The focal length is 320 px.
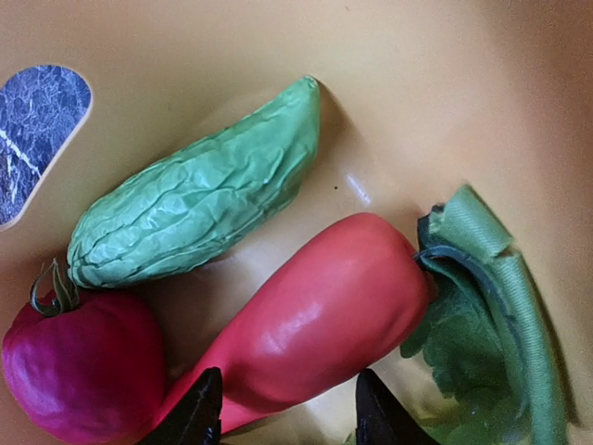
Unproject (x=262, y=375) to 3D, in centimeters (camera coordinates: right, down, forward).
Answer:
(-0.8, 4.6, 8.9)

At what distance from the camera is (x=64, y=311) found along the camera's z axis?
0.10m

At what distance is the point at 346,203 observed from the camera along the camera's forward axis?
0.12 metres

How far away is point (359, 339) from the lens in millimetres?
82

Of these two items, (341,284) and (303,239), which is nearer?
(341,284)

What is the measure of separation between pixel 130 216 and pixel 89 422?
7.4cm

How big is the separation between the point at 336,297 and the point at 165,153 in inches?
3.56

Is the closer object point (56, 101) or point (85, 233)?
point (85, 233)

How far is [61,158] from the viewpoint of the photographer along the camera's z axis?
0.09m

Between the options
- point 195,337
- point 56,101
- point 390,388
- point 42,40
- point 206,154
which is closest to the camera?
point 42,40

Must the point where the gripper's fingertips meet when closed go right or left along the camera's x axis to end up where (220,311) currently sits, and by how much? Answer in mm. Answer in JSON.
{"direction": "left", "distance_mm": 30}

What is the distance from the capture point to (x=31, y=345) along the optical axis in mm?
80

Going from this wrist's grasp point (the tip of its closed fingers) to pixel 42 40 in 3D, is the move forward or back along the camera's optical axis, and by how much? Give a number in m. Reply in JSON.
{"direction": "back", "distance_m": 0.042}

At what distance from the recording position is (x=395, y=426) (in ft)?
0.20

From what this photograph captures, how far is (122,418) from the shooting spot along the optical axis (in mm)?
87

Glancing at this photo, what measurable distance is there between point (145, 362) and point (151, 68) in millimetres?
104

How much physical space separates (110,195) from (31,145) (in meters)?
0.15

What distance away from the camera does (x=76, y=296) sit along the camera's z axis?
0.353 feet

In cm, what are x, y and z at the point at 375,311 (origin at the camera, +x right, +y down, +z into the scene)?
(2.3, 2.4, 8.1)

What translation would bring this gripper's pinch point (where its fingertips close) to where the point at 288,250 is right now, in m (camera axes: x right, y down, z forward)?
(0.000, -0.041, 0.032)

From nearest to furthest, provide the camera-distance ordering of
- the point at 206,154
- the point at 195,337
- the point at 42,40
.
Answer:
the point at 42,40 < the point at 206,154 < the point at 195,337

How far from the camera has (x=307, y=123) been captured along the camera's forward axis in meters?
0.09

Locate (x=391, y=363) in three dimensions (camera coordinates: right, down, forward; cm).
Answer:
(4.2, 5.6, 11.4)

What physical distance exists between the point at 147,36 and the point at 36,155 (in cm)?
18.2

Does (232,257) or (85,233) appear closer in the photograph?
(85,233)

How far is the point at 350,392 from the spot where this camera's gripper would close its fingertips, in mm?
43

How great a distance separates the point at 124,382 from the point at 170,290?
0.06 m
